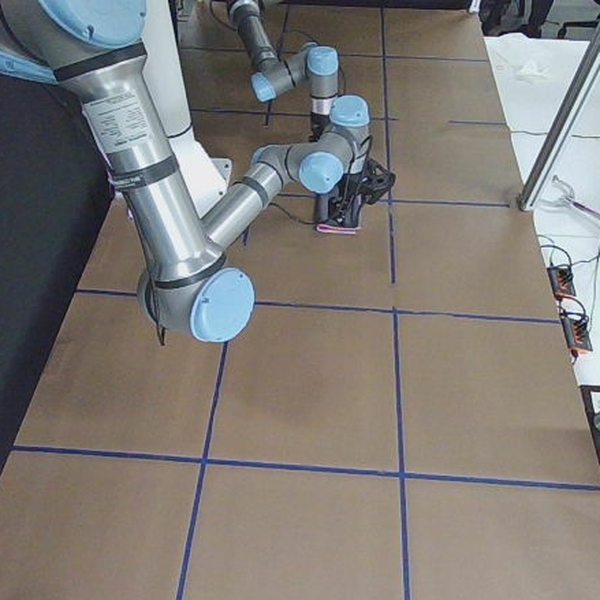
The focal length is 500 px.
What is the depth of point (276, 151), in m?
1.035
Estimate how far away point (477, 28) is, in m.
2.063
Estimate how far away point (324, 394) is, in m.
1.106
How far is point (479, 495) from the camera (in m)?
0.979
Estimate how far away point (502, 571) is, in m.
0.905
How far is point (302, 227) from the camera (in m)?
1.398
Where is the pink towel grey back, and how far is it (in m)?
(343, 230), 1.394 m
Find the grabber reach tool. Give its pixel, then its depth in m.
(565, 193), 1.627 m
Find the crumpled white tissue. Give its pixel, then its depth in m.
(529, 73), 2.036 m
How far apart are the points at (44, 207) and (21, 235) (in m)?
0.121
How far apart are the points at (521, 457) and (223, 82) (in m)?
1.551
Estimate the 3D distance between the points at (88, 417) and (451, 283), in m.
0.915
